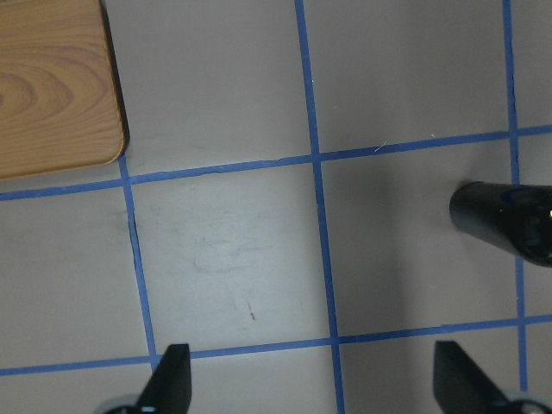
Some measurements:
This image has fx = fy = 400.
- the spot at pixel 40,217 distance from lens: 20.2 inches
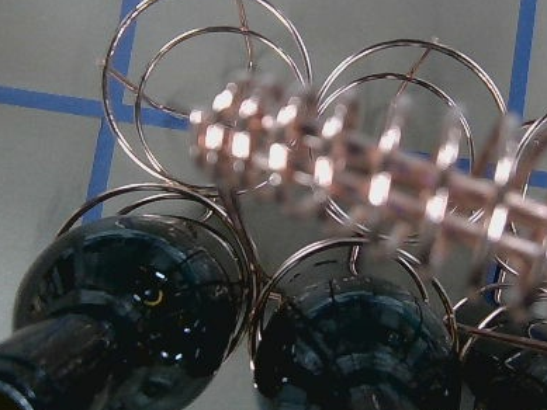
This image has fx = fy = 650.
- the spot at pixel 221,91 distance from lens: 14.9 inches
